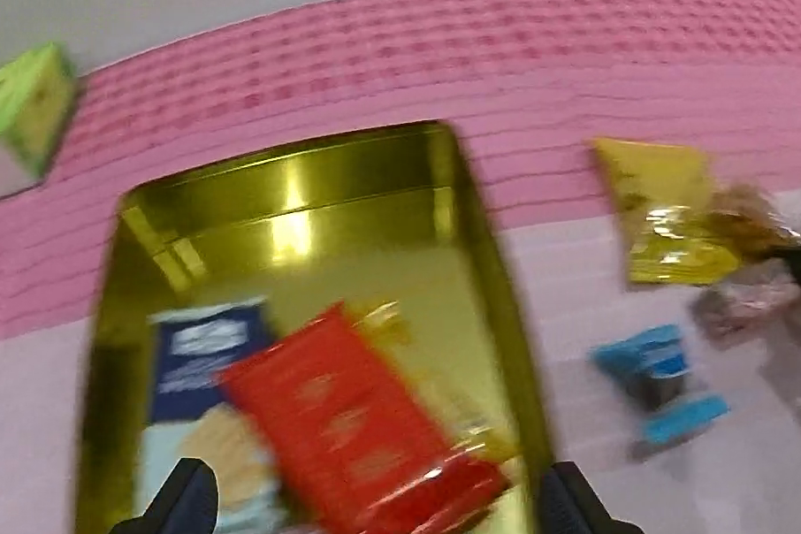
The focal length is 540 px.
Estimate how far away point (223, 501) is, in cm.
18.1
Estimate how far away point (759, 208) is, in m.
0.225
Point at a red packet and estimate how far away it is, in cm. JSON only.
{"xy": [364, 432], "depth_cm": 18.4}
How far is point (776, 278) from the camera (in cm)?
19.7
